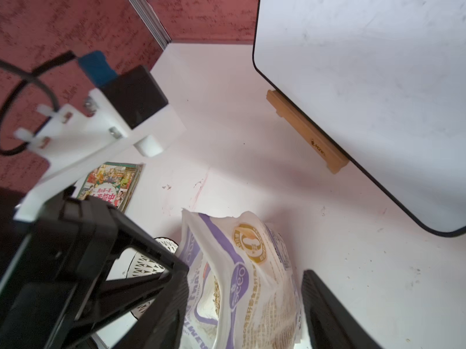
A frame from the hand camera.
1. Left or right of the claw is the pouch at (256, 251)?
right
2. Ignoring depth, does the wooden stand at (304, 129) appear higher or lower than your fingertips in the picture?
higher
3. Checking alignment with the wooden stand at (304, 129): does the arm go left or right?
right
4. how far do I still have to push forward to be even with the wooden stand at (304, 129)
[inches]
10.4in
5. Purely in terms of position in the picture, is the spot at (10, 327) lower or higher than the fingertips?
lower
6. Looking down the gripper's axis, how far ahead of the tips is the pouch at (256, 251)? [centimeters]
7.4cm
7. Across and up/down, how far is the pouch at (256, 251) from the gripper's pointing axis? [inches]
0.5in right, 2.4in down
